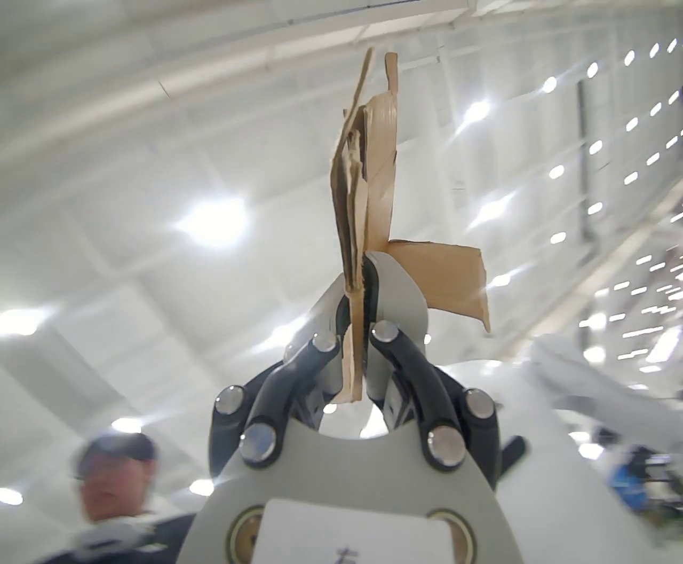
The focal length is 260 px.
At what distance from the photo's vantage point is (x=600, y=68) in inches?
184.30

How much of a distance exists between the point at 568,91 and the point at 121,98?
25.332 ft

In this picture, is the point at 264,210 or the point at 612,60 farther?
the point at 612,60

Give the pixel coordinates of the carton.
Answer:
(368, 176)

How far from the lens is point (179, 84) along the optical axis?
3.440 meters

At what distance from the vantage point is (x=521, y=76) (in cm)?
447.7

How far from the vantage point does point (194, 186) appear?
12.513 feet

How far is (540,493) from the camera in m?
0.286

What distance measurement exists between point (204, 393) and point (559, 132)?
26.988 ft

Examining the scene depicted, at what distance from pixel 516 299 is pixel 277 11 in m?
6.709

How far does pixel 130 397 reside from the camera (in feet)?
12.357

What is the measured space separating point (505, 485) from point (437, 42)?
19.338 ft

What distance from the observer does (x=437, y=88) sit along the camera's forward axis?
4243 mm

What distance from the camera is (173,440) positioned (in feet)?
13.362

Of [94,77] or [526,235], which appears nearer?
[94,77]

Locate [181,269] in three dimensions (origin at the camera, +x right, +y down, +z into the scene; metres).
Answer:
(-2.559, -0.124, 3.792)

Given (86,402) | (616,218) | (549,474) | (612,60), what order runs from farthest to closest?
1. (616,218)
2. (612,60)
3. (86,402)
4. (549,474)

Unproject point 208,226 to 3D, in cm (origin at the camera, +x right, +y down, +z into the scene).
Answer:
(-220.5, -81.3, 392.6)
